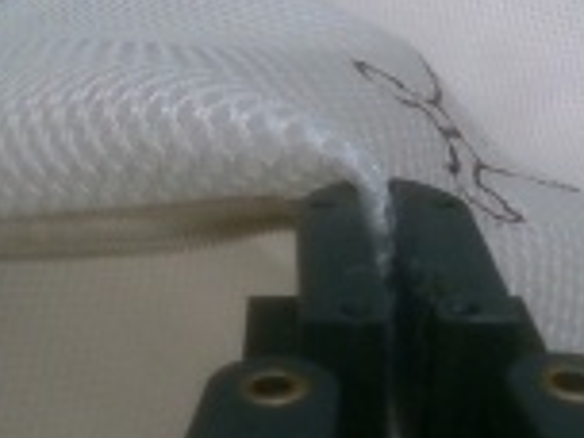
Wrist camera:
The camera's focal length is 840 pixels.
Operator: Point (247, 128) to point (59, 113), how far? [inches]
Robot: ~1.3in
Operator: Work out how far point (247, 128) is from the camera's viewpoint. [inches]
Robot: ~4.7in
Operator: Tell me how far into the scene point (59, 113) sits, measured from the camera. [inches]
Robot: ~5.1in
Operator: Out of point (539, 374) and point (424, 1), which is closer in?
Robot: point (539, 374)
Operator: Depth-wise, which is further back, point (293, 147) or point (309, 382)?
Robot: point (293, 147)
